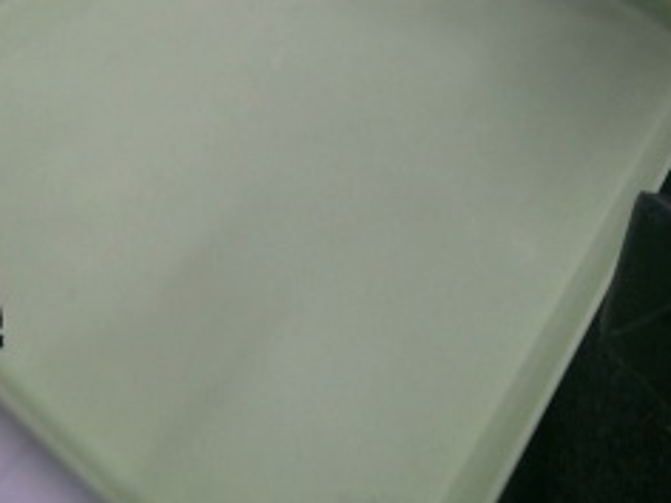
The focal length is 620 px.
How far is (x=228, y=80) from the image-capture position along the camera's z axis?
25.6 cm

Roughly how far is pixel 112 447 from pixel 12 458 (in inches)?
1.11

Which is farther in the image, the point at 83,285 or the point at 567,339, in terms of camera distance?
the point at 567,339

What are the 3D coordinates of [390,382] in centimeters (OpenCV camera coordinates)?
(1.8, 4.4, 21.1)

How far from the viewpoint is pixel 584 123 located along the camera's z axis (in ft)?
1.019

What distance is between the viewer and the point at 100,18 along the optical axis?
251mm

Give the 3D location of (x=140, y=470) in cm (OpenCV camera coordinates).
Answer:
(-5.6, 6.3, 17.1)

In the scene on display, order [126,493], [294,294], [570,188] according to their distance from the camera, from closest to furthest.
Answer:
[126,493] → [294,294] → [570,188]

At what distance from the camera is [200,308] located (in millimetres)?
202

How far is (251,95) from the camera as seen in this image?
25.6cm

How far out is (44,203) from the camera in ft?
0.664

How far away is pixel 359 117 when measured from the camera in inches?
10.55

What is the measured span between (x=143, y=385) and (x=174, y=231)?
5.7cm

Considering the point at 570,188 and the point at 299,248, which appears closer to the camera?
the point at 299,248

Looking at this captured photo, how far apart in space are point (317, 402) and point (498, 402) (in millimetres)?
66

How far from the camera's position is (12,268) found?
188 mm

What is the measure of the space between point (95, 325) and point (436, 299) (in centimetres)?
12.2

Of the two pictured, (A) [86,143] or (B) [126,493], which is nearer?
(B) [126,493]

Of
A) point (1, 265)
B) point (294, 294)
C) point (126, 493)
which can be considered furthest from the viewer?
point (294, 294)

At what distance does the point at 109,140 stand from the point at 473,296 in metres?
0.148

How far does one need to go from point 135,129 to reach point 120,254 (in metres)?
0.055

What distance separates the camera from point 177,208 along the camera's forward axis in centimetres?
21.8

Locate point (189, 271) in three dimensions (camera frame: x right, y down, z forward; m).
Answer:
(-0.050, 0.007, 0.207)
